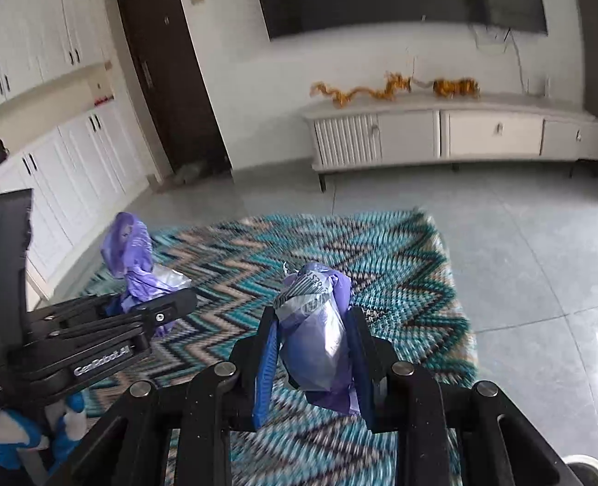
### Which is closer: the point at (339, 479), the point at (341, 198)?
The point at (339, 479) is nearer.

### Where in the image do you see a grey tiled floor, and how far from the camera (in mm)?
(525, 255), 794 mm

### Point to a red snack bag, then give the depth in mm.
I don't see the red snack bag anywhere in the frame.

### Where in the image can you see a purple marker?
I don't see a purple marker.

